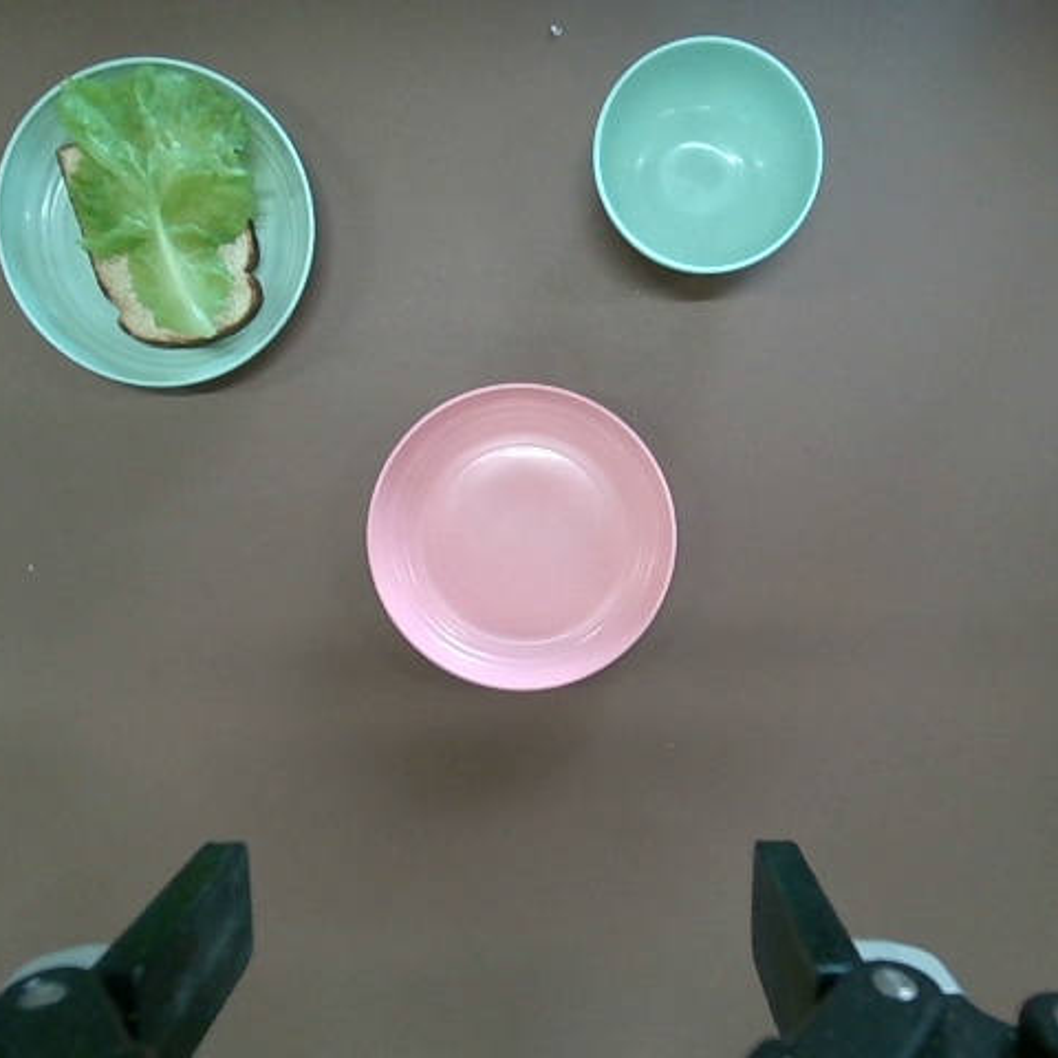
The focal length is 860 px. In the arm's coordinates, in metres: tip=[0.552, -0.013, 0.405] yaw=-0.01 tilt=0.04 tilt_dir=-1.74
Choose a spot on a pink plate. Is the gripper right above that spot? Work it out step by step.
Pink plate: pixel (519, 538)
Spot straight below the gripper: (546, 553)
Error right in the image ≈ -0.018 m
Error up in the image ≈ 0.011 m
Image right, in the arm's axes = (cos(yaw), sin(yaw)) = (cos(-0.01), sin(-0.01)) = (1.000, -0.010)
Image up, in the arm's axes = (-sin(yaw), cos(yaw)) = (0.010, 1.000)
Move = error right × image right + error up × image up = -0.018 × (1.000, -0.010) + 0.011 × (0.010, 1.000) = (-0.018, 0.011) m
Target = tip + move = (0.552, -0.013) + (-0.018, 0.011) = (0.534, -0.002) m
Distance to move = √((-0.018)² + 0.011²) = 0.021 m
Lined up (within 0.02 m)? 0.021 ≥ 0.02, so no
